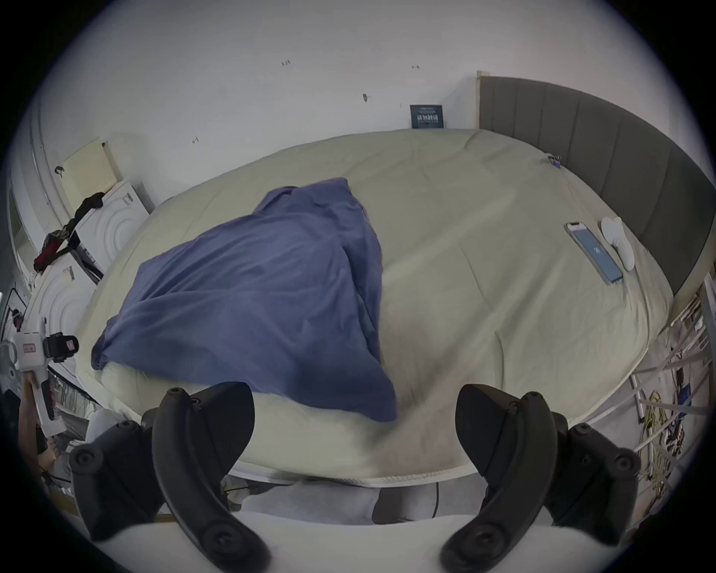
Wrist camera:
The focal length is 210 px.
> Say how far pixel (x=458, y=255) is from pixel (x=248, y=139). Report lengths in centimetres.
120
> Which sits in front relative to the camera, pixel (x=481, y=406) or pixel (x=379, y=102)?
pixel (x=481, y=406)
> closer to camera: pixel (x=463, y=188) or pixel (x=338, y=306)?
pixel (x=338, y=306)
